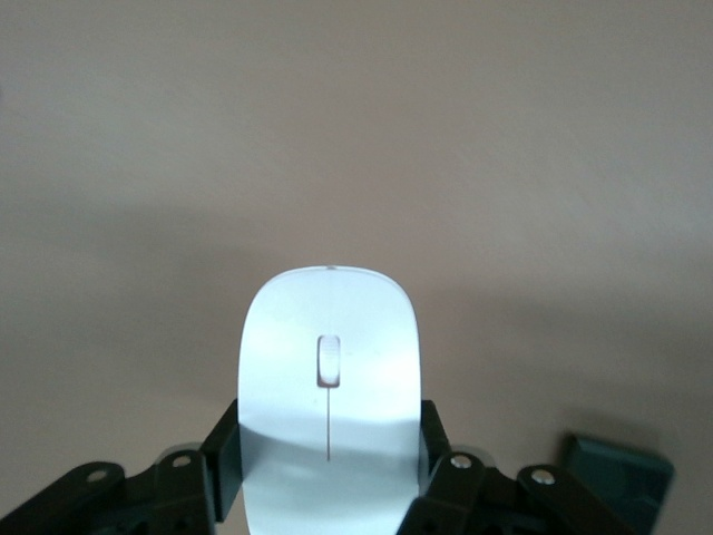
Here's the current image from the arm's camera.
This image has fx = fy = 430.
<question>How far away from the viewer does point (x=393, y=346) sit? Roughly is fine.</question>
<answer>13 centimeters</answer>
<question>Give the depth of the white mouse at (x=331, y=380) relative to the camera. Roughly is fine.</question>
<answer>13 centimeters</answer>
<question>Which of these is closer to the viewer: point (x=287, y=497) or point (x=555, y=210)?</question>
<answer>Point (x=287, y=497)</answer>
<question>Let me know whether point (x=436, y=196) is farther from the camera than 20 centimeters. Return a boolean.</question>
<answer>True</answer>
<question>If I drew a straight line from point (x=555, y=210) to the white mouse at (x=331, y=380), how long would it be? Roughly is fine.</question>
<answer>23 centimeters</answer>
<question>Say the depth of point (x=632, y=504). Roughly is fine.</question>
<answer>30 centimeters</answer>
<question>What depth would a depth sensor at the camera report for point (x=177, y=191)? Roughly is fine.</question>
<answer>30 centimeters</answer>
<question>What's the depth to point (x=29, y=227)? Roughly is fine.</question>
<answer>31 centimeters</answer>
